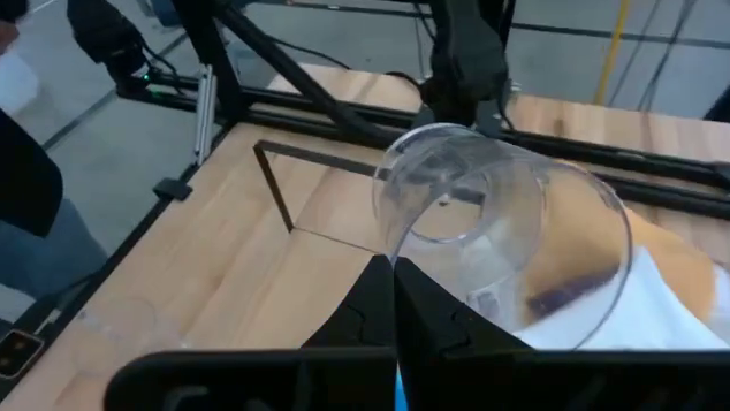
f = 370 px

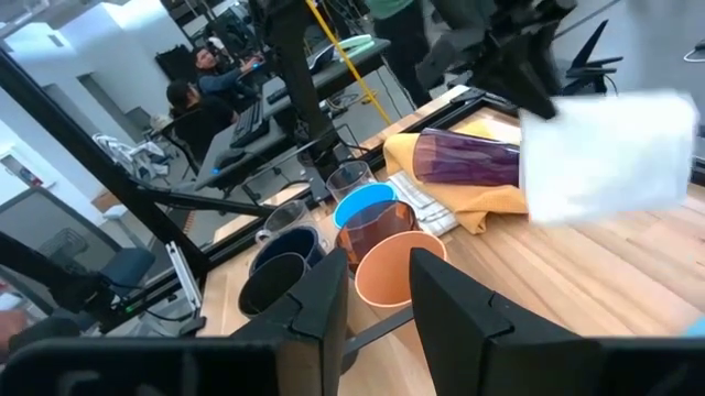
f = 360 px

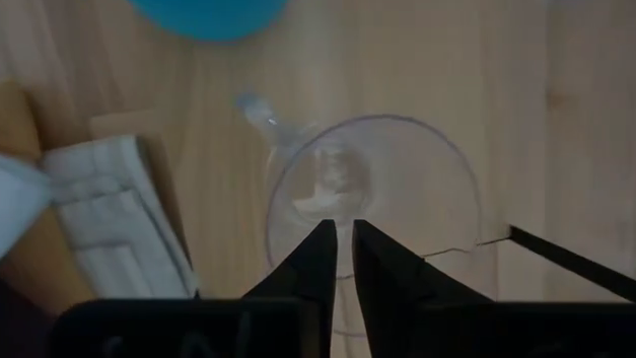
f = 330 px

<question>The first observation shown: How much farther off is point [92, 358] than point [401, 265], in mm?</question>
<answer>311 millimetres.</answer>
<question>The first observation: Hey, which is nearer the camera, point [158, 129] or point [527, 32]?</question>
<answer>Point [158, 129].</answer>
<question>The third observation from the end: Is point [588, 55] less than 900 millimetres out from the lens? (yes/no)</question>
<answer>No.</answer>
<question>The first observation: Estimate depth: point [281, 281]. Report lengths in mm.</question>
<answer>440 millimetres.</answer>
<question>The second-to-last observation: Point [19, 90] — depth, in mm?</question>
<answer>569 millimetres.</answer>
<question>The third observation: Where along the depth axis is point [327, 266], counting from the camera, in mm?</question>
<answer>72 millimetres.</answer>
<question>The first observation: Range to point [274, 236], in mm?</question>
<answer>491 millimetres.</answer>
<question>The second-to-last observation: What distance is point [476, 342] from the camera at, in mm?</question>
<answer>64 millimetres.</answer>
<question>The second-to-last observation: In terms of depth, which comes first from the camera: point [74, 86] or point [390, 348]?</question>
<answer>Point [390, 348].</answer>
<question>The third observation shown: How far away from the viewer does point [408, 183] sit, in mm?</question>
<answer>195 millimetres.</answer>
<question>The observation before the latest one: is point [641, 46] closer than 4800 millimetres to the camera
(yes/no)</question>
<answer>Yes.</answer>
